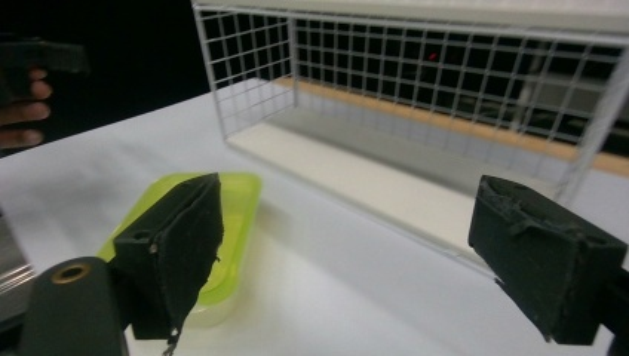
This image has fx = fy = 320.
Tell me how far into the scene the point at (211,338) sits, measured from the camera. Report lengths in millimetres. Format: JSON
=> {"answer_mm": 235}
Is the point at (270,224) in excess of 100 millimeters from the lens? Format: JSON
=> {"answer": true}
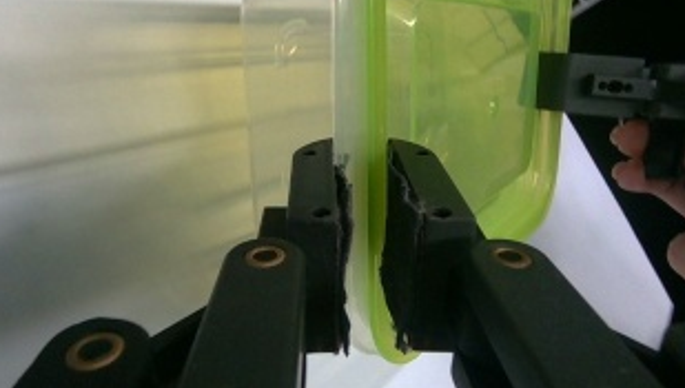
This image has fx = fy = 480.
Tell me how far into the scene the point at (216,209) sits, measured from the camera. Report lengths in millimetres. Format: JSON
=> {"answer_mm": 168}
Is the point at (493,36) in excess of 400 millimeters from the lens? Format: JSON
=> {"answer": false}
